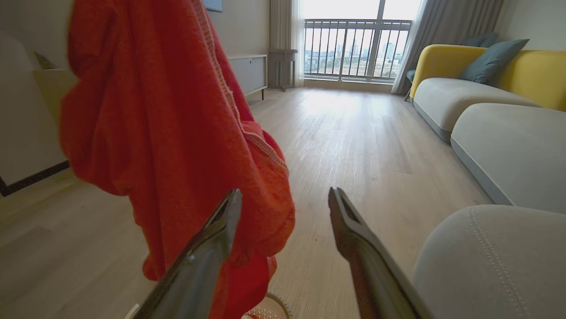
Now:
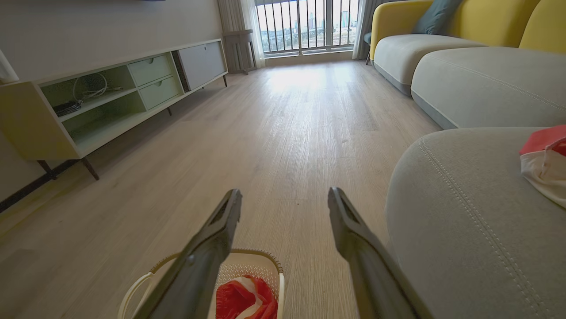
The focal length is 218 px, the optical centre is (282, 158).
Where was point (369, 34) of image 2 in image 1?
[412, 72]
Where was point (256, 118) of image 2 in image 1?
[286, 137]
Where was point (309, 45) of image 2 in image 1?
[350, 72]
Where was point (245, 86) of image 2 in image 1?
[281, 102]
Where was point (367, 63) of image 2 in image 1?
[406, 99]
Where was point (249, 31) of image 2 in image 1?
[294, 51]
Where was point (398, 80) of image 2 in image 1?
[437, 124]
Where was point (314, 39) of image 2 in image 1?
[355, 66]
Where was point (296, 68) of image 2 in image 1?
[334, 92]
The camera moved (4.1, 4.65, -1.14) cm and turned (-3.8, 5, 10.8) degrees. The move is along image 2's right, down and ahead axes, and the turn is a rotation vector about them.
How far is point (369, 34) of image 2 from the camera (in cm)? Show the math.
In image 1: (412, 72)
Lens distortion: small
Without the rotation = (412, 72) rotated by (3.8, -5, -10.8) degrees = (372, 38)
Parallax in y = 38 - 34 = 4 px, too small to triangulate
Estimated depth: about 296.5 cm
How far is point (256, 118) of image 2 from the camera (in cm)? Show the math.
In image 1: (286, 137)
Lens distortion: small
Without the rotation = (286, 137) rotated by (3.8, -5, -10.8) degrees = (262, 124)
Parallax in x = 262 - 256 = 6 px, too small to triangulate
Estimated depth: about 166.6 cm
